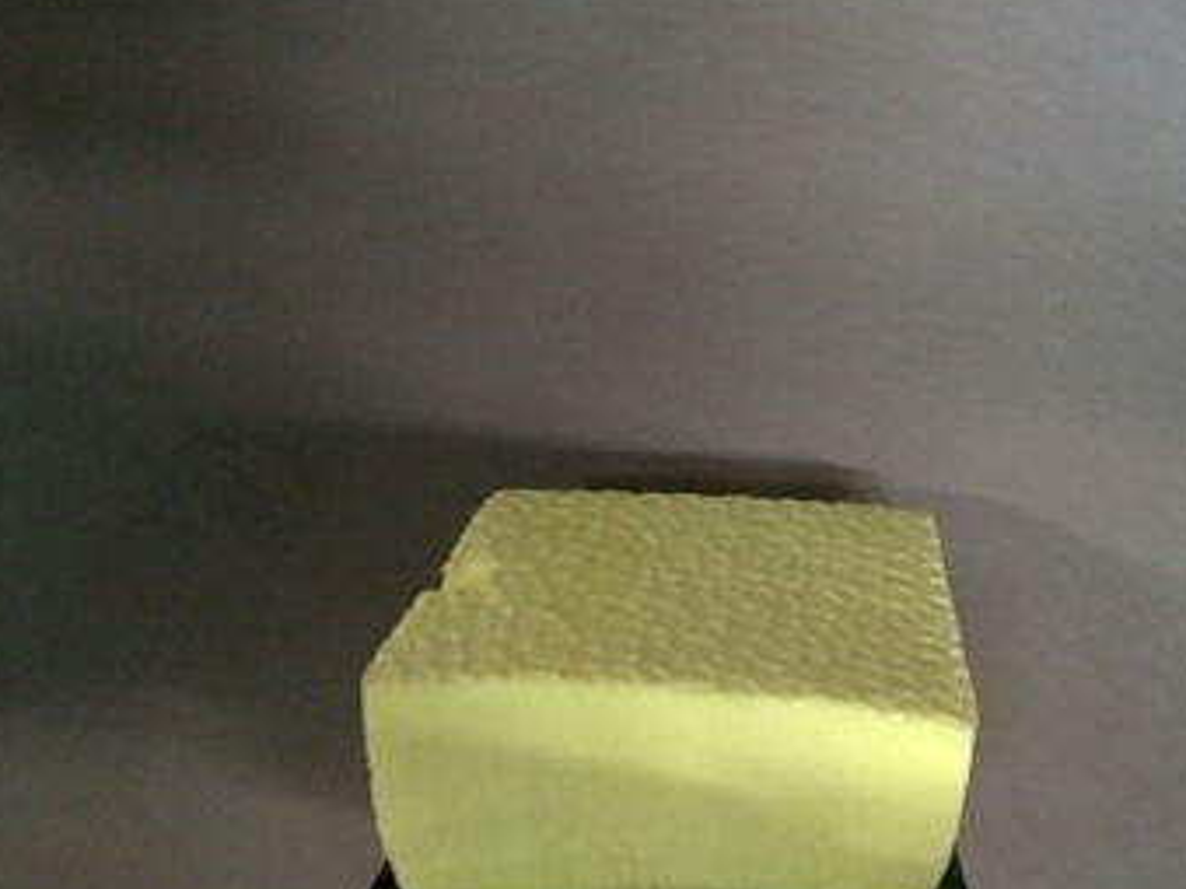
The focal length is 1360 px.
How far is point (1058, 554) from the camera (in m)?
0.199
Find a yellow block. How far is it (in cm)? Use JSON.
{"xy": [669, 722], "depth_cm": 12.4}
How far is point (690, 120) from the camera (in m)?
0.186
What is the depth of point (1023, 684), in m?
0.204
